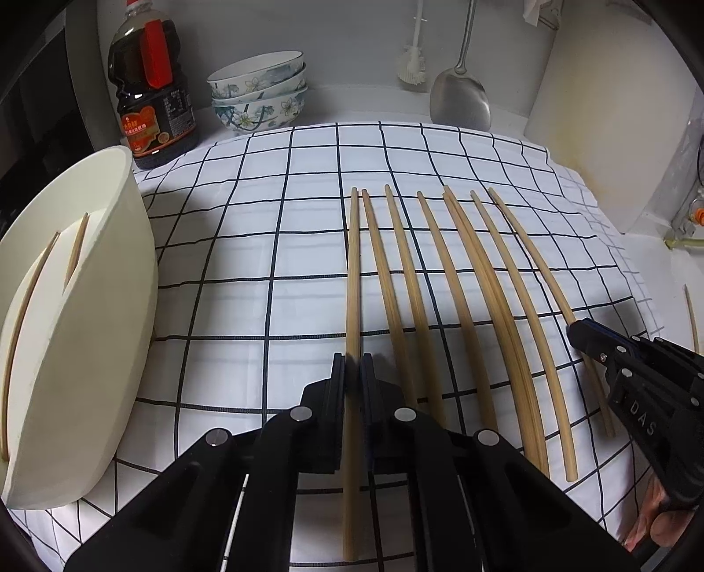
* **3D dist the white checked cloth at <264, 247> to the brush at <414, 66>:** 13.5 inches.
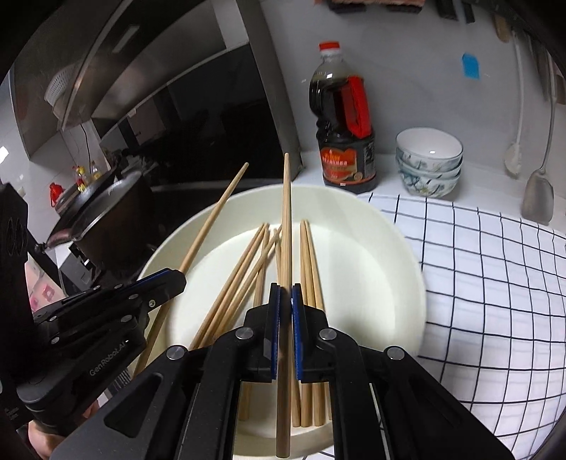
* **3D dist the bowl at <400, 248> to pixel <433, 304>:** 3.6 inches.
